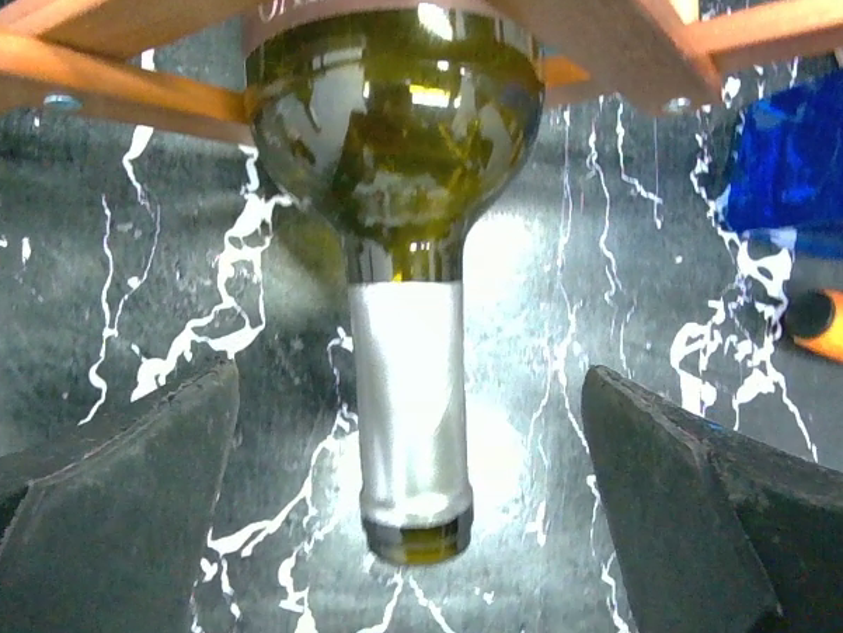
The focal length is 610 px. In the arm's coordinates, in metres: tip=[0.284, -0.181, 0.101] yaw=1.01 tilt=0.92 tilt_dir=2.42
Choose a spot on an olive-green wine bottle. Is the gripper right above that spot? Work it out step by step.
Olive-green wine bottle: at (396, 86)
Spot straight below the gripper: (407, 378)
Gap right in the picture ≈ -0.007 m
Gap up in the picture ≈ 0.063 m
Picture right, in the arm's axes = (cos(yaw), sin(yaw)) = (cos(1.01), sin(1.01)) = (0.532, 0.847)
Picture up, in the arm's axes = (-sin(yaw), cos(yaw)) = (-0.847, 0.532)
Move = gap right × picture right + gap up × picture up = -0.007 × (0.532, 0.847) + 0.063 × (-0.847, 0.532) = (-0.057, 0.028) m
Target = tip + move = (0.284, -0.181) + (-0.057, 0.028) = (0.227, -0.153) m
Distance to move = √((-0.057)² + 0.028²) = 0.064 m
Lined up (within 0.02 m)? 0.064 ≥ 0.02, so no
